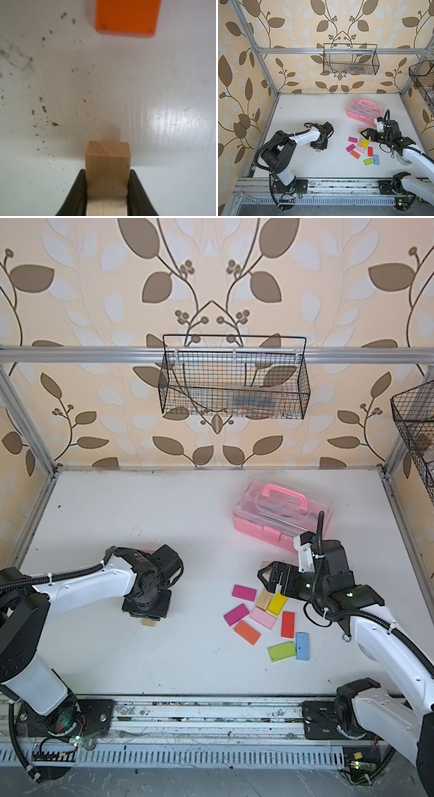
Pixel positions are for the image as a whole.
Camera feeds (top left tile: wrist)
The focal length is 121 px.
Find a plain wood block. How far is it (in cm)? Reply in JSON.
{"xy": [108, 161], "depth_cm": 7.1}
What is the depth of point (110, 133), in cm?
9.3
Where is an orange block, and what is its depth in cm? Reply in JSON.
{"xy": [127, 17], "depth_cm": 5.5}
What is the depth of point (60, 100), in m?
0.089
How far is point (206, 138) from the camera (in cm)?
8.7
